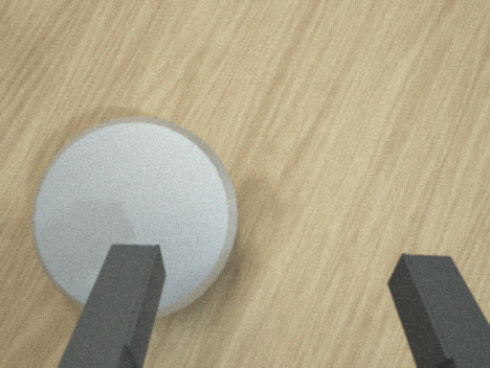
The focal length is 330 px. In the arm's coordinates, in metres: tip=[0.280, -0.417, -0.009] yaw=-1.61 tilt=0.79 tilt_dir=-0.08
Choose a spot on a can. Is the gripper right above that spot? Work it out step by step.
Can: pixel (135, 205)
Where the gripper would land, going straight down: (260, 246)
Offset right in the image ≈ -0.054 m
Offset up in the image ≈ 0.018 m
Image right, in the arm's axes = (cos(yaw), sin(yaw)) = (cos(-1.61), sin(-1.61)) = (-0.039, -0.999)
Image up, in the arm's axes = (-sin(yaw), cos(yaw)) = (0.999, -0.039)
Move = offset right * image right + offset up * image up = -0.054 * (-0.039, -0.999) + 0.018 * (0.999, -0.039) = (0.020, 0.053) m
Target = tip + move = (0.280, -0.417) + (0.020, 0.053) = (0.300, -0.364) m
Length of the move = sqrt(0.020^2 + 0.053^2) = 0.057 m
Lined up (within 0.02 m)? 0.057 >= 0.02, so no
